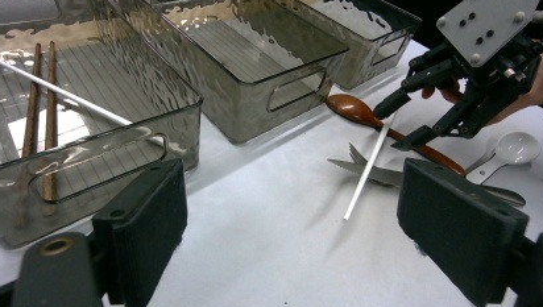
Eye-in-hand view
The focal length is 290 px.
Estimate depth: the surface at (23, 131). [inches] Leave out the unit.
10.0

How far from the surface at (135, 161) is the surface at (102, 249)? [inches] Leave out the unit.
8.2

Estimate the distance between the camera and the surface at (452, 115). [inches] Leave out the unit.
10.5

i need the depth for the surface at (102, 249)
[inches] Leave out the unit.
2.5

Please report the distance between the lens and the surface at (249, 24). [inches] Leave out the unit.
16.6

Find out if the surface at (135, 161) is farther than 8 inches from the camera
(yes/no)
Yes

The surface at (291, 231) — depth? [inches] Leave out the unit.
9.5

